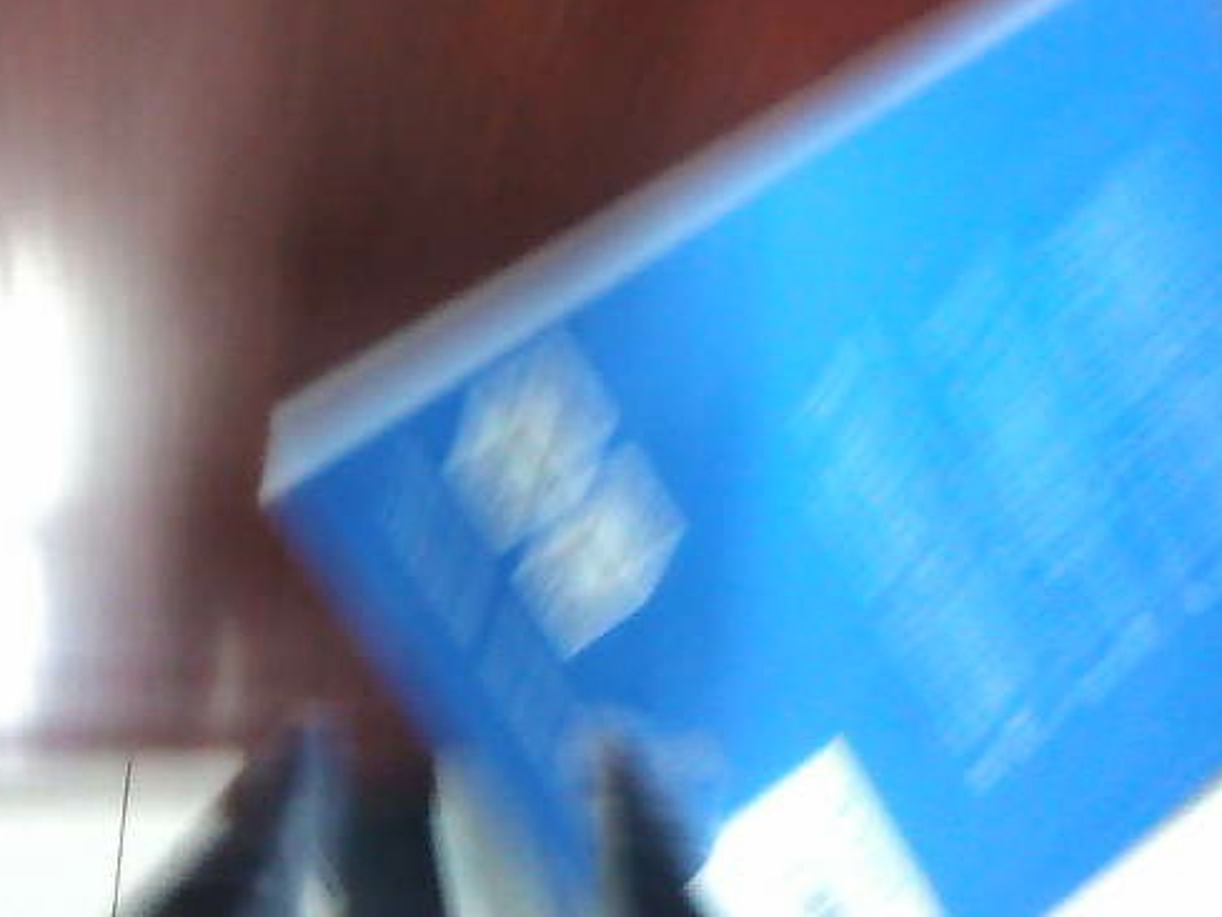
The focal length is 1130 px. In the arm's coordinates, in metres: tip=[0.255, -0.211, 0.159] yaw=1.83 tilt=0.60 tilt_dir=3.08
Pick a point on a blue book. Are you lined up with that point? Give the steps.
Blue book: at (947, 467)
Going straight down, the gripper lands at: (378, 565)
Gap right in the picture ~ 0.111 m
Gap up in the picture ~ 0.018 m
Picture right, in the arm's axes = (cos(yaw), sin(yaw)) = (cos(1.83), sin(1.83)) = (-0.256, 0.967)
Picture up, in the arm's axes = (-sin(yaw), cos(yaw)) = (-0.967, -0.256)
Move = gap right * picture right + gap up * picture up = 0.111 * (-0.256, 0.967) + 0.018 * (-0.967, -0.256) = (-0.046, 0.103) m
New position = tip + move = (0.255, -0.211) + (-0.046, 0.103) = (0.209, -0.108) m
Distance to move = sqrt((-0.046)**2 + 0.103**2) = 0.113 m
Lined up (within 0.02 m)? 0.113 >= 0.02, so no
